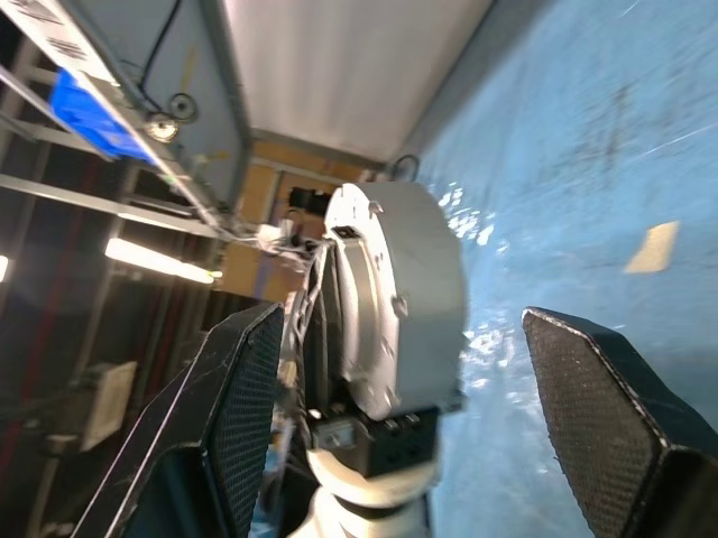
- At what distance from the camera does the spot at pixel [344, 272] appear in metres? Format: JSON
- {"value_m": 0.15}
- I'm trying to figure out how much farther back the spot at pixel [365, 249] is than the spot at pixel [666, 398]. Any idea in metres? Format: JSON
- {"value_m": 0.08}
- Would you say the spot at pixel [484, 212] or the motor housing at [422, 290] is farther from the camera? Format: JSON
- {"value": "spot at pixel [484, 212]"}
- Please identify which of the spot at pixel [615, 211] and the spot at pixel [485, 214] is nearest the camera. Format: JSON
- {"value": "spot at pixel [615, 211]"}
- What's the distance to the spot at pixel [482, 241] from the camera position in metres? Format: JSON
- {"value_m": 0.45}
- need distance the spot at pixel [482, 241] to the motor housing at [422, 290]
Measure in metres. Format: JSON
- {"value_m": 0.34}
